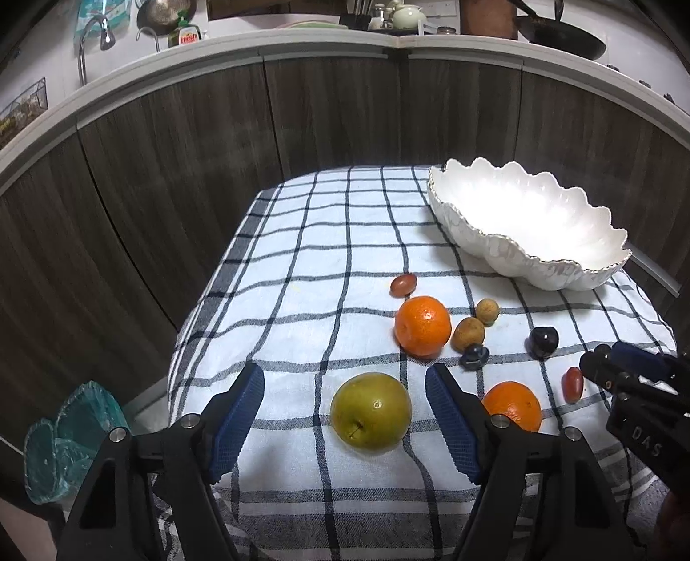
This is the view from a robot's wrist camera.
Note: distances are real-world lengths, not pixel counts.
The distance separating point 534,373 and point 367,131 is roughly 74.0 cm.
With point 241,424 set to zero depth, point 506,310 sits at 14.4 cm.
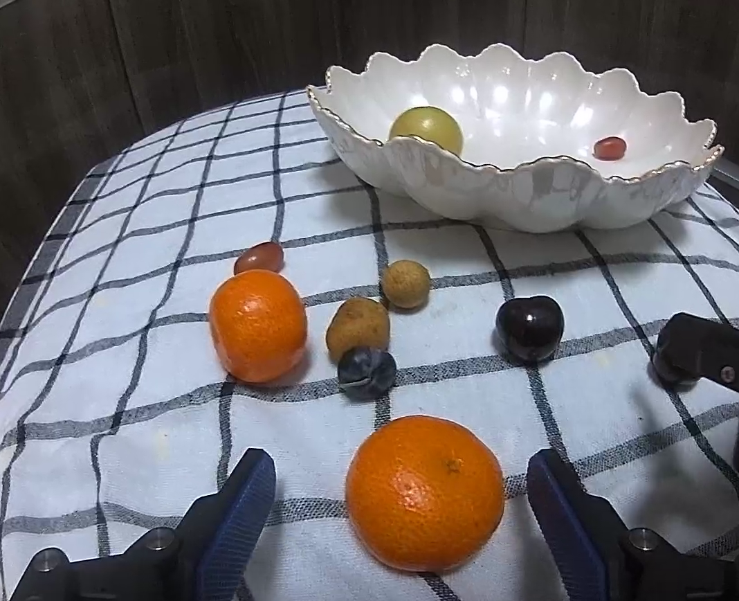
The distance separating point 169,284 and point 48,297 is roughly 10.9 cm.
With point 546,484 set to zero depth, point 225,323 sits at 5.8 cm.
